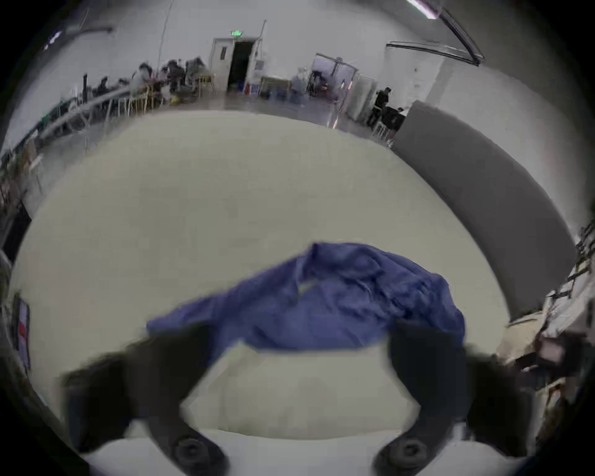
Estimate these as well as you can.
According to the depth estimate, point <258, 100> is 4.12m from the camera.
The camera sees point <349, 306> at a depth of 0.27m.
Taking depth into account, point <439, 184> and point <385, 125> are 4.91m apart.
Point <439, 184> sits 0.85m from the camera.
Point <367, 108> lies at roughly 4.98m from the camera.
